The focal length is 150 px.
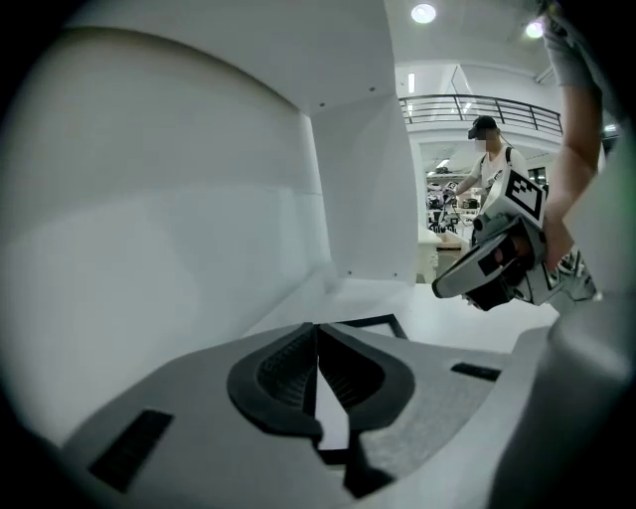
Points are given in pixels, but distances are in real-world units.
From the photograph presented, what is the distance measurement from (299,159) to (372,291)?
373 mm

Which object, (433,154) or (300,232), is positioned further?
(433,154)

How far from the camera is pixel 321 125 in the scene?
343 mm

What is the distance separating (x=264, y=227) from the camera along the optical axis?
24.2 cm

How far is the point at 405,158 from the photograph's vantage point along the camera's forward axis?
28.8cm

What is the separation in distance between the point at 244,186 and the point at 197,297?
0.168m

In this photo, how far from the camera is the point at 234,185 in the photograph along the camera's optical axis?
0.617 feet

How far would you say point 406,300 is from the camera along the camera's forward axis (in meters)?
0.303

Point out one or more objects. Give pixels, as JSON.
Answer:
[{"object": "person", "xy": [489, 164]}]

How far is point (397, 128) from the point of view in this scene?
0.889 feet

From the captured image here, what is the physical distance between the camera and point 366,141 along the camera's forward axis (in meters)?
0.313

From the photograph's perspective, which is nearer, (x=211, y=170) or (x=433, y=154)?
(x=211, y=170)

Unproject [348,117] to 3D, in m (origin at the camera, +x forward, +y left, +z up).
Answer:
(0.307, -0.079, 0.351)

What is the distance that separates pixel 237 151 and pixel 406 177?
13.85 inches

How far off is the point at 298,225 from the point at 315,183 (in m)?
0.148

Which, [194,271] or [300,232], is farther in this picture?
[300,232]

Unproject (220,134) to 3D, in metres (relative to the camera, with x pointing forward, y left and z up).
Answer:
(0.156, 0.137, 0.167)

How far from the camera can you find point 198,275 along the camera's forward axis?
0.146 meters
